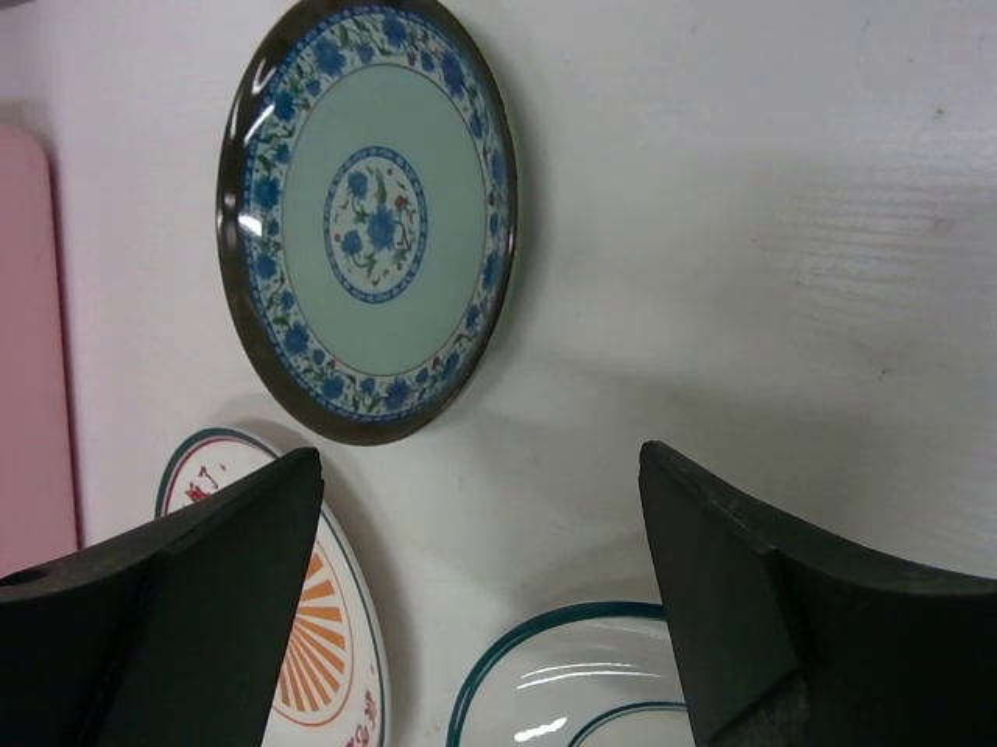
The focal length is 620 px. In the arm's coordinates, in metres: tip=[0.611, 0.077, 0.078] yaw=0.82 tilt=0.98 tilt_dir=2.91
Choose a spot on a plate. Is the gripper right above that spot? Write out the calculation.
Plate: pixel (368, 167)
Spot straight below the gripper: (568, 433)
Error right in the picture: about -0.077 m
Error up in the picture: about 0.090 m
Picture right, in the arm's axes = (cos(yaw), sin(yaw)) = (cos(0.82), sin(0.82)) = (0.682, 0.731)
Picture up, in the arm's axes = (-sin(yaw), cos(yaw)) = (-0.731, 0.682)
Move = error right * picture right + error up * picture up = -0.077 * (0.682, 0.731) + 0.090 * (-0.731, 0.682) = (-0.118, 0.005) m
Goal = tip + move = (0.611, 0.077) + (-0.118, 0.005) = (0.493, 0.082) m
Distance to move = sqrt((-0.118)^2 + 0.005^2) = 0.118 m
Lined up (within 0.02 m)? 0.118 >= 0.02, so no
